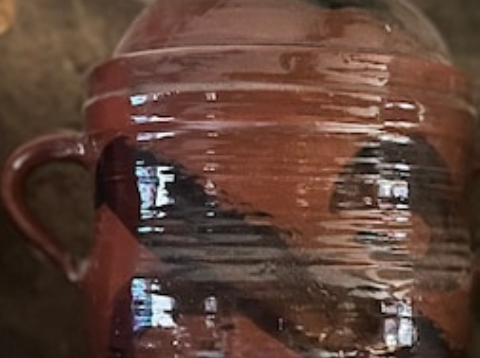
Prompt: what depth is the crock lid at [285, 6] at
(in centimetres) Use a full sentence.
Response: From where the picture was taken, the crock lid at [285, 6] is about 58.3 cm away.

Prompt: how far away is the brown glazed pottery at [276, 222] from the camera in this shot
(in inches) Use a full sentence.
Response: The camera is separated from the brown glazed pottery at [276, 222] by 22.5 in.

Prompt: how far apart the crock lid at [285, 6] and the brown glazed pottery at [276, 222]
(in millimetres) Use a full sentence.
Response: The segment joining the crock lid at [285, 6] and the brown glazed pottery at [276, 222] has a length of 65 mm.

